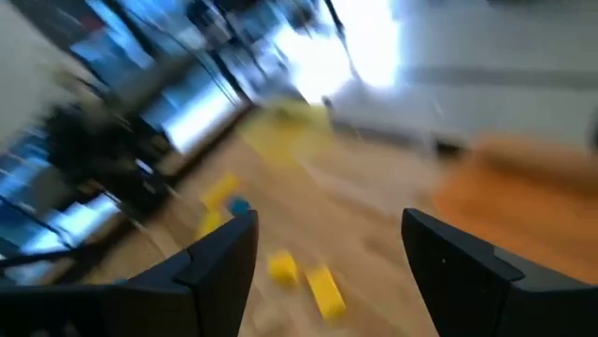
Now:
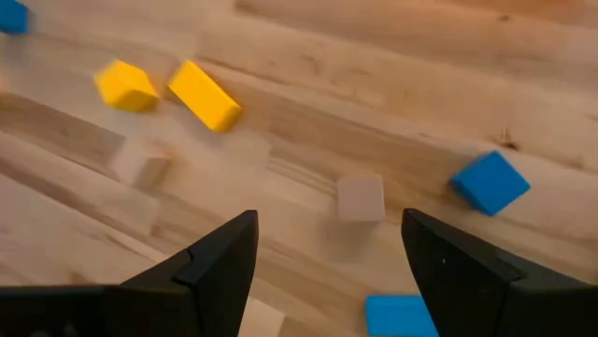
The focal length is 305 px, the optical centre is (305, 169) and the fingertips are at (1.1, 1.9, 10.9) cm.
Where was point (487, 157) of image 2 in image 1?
out of view
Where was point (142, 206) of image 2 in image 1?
out of view
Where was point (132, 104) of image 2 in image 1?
[281, 282]
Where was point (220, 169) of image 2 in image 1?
out of view
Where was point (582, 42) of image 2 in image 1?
out of view
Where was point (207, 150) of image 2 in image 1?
[316, 333]
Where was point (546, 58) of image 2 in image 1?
out of view
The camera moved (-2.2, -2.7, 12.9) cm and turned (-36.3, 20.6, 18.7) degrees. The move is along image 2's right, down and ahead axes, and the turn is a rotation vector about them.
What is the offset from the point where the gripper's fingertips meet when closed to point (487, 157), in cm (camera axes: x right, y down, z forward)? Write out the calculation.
In image 1: out of view, so can't triangulate
Depth ≈ 18.6 cm
Right of the camera = (x − centre x) × depth ÷ focal length = (487 − 305) × 18.6 ÷ 305 = 11.1 cm
Down from the camera = (y − centre y) × depth ÷ focal length = (157 − 169) × 18.6 ÷ 305 = -0.7 cm
From the fingertips = (right, down, depth) − fingertips = (11.1, -0.7, 18.6) − (1.1, 1.9, 10.9) = (10.0, -2.6, 7.7) cm
Between the fingers? no
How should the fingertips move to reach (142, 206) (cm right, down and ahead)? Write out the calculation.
In image 1: out of view, so can't triangulate
Depth ≈ 28.1 cm
Right of the camera ≈ -15.2 cm
Down from the camera ≈ 3.5 cm
From the fingertips = (right, down, depth) − fingertips = (-15.2, 3.5, 28.1) − (1.1, 1.9, 10.9) = (-16.3, 1.6, 17.2) cm
Between the fingers? no
